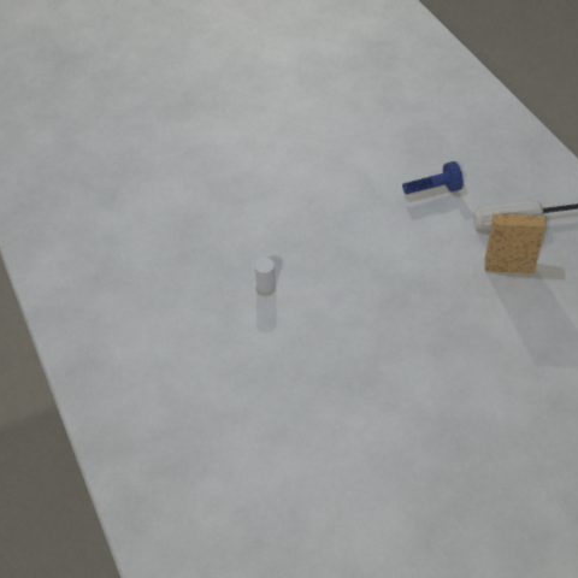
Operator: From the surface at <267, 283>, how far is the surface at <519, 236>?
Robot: 0.22 metres
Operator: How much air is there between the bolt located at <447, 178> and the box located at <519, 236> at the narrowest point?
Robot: 0.08 metres
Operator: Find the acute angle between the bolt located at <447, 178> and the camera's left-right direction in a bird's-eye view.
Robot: 18 deg
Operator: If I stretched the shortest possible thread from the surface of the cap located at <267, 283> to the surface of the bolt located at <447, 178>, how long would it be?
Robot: 0.16 metres
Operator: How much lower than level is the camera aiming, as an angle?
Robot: 51 deg
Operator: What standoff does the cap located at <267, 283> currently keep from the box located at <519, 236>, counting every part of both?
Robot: 0.19 metres
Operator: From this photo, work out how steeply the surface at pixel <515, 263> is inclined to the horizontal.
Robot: 90 deg
